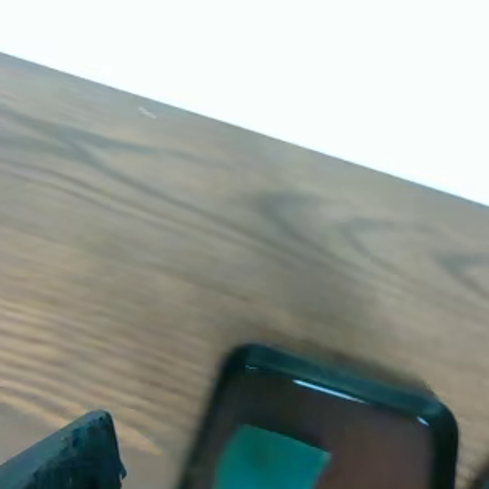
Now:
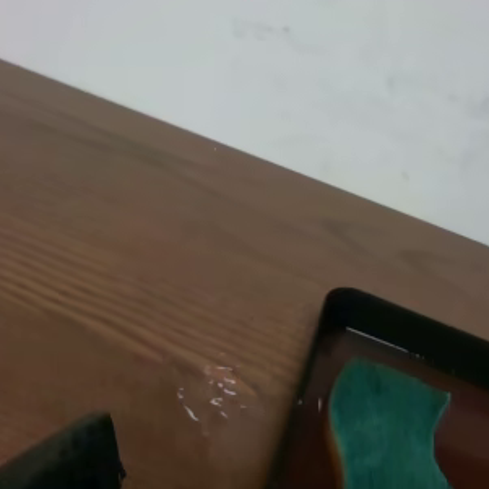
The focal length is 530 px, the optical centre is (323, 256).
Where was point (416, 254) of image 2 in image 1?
[355, 225]
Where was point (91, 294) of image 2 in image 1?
[15, 367]
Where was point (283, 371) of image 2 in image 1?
[191, 420]
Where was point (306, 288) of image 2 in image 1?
[225, 307]
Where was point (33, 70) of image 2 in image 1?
out of view
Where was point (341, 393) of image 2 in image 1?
[226, 469]
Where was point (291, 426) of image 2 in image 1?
out of view
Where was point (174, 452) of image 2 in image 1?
out of view
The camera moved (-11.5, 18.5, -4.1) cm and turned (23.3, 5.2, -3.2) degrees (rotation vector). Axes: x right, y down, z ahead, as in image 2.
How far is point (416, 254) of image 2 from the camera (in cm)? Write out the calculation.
Same point in image 1: (355, 225)
Lens distortion: small
With the camera's turn undone = (355, 225) rotated by (-23.3, -5.2, 3.2) degrees = (302, 449)
Disparity in y = 449 - 254 = 195 px
Pixels from centre = 449 - 256 = 193 px
Depth = (focal length × move down - pixels from centre × move ahead) / disparity = (530 × 18.5 - 193 × (-4.1)) / 195 = (9805 - (-791.3)) / 195 = 10596.3 / 195 = 54.3 cm
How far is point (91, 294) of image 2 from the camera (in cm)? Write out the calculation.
Same point in image 1: (15, 367)
Lens distortion: small
With the camera's turn undone = (15, 367) rotated by (-23.3, -5.2, 3.2) degrees = (-138, 621)
Disparity in y = 621 - 294 = 327 px
Pixels from centre = 621 - 256 = 365 px
Depth = (focal length × move down - pixels from centre × move ahead) / disparity = (530 × 18.5 - 365 × (-4.1)) / 327 = (9805 - (-1496.5)) / 327 = 11301.5 / 327 = 34.6 cm
